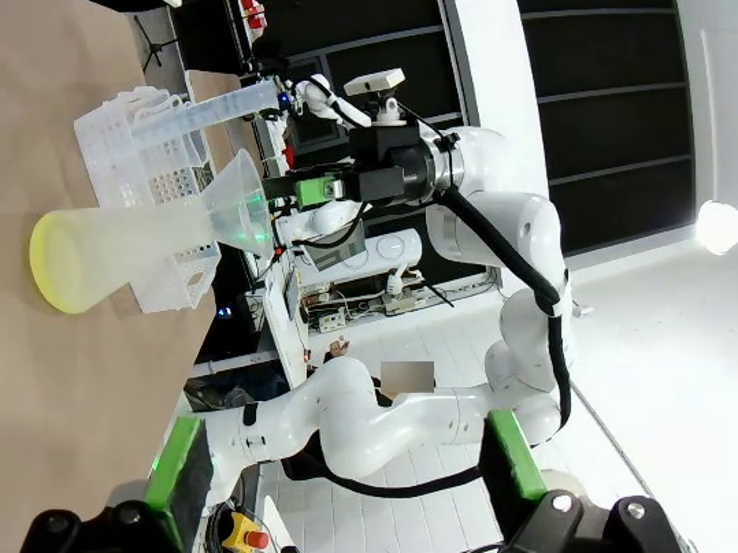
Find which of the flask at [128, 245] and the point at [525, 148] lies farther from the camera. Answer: the point at [525, 148]
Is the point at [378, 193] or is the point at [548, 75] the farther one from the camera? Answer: the point at [548, 75]
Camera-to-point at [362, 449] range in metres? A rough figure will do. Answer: 0.8 metres
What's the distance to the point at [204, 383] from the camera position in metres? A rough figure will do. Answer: 2.6 metres
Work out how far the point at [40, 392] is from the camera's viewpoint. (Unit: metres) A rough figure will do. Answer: 0.3 metres
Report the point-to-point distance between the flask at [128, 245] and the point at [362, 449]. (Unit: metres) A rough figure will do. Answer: 0.5 metres
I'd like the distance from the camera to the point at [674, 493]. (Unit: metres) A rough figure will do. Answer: 2.4 metres
